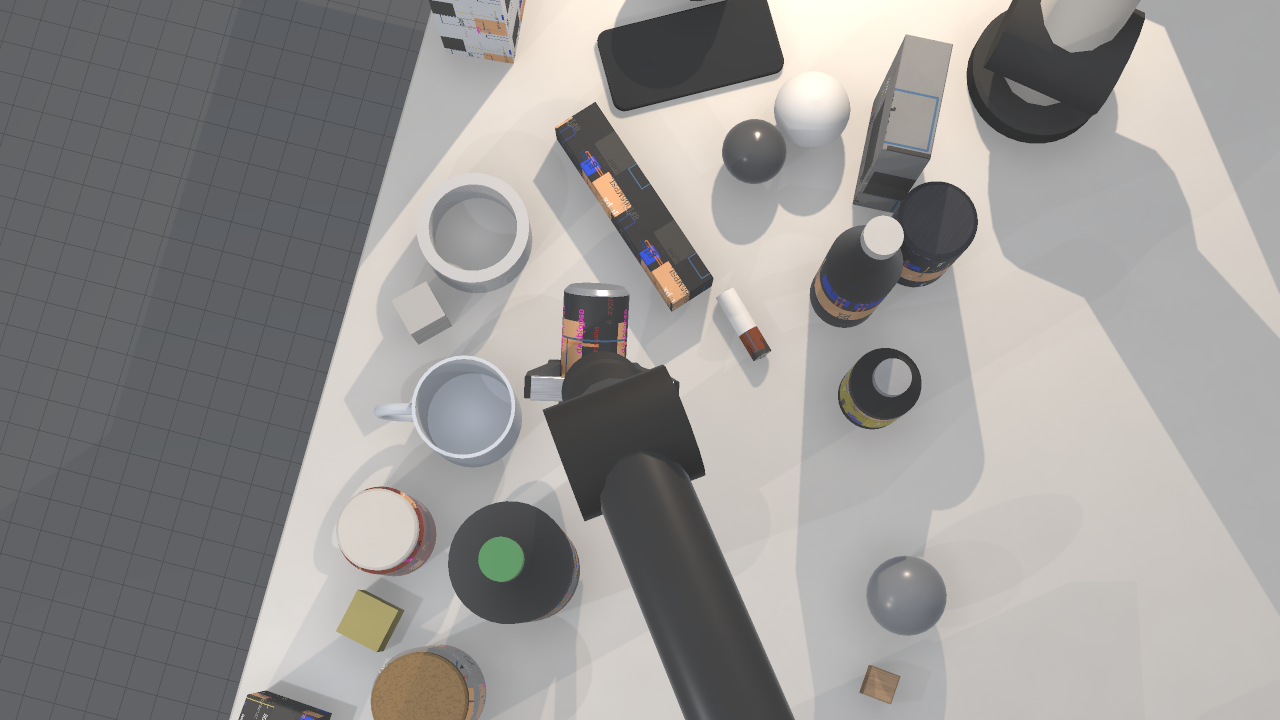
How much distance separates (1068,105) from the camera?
1432 mm

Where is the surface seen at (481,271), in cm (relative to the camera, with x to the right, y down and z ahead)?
(-13.5, -7.6, 139.3)

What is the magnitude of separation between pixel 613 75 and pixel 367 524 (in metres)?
0.46

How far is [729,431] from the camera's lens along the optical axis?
1422mm

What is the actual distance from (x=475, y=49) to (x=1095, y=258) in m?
0.58

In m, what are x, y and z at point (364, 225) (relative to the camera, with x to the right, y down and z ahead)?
(-0.384, -0.188, 2.274)

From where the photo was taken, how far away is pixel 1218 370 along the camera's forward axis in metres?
1.43

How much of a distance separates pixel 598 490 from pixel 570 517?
0.39 m

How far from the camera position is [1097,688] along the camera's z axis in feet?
4.56

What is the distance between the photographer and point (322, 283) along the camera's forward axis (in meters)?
2.26

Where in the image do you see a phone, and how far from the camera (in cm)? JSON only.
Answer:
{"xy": [689, 52], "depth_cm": 146.5}

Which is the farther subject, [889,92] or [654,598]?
[889,92]

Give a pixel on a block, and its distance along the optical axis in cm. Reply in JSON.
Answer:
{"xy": [879, 684], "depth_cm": 136.5}

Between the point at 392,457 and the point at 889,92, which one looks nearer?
the point at 889,92

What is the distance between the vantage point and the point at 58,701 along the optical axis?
7.132 feet

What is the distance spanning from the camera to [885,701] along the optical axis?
1.36 metres

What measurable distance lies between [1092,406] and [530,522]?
0.55 meters

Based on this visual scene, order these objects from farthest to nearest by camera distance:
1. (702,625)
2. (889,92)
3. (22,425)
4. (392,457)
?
(22,425) → (392,457) → (889,92) → (702,625)

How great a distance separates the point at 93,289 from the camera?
225.8 centimetres
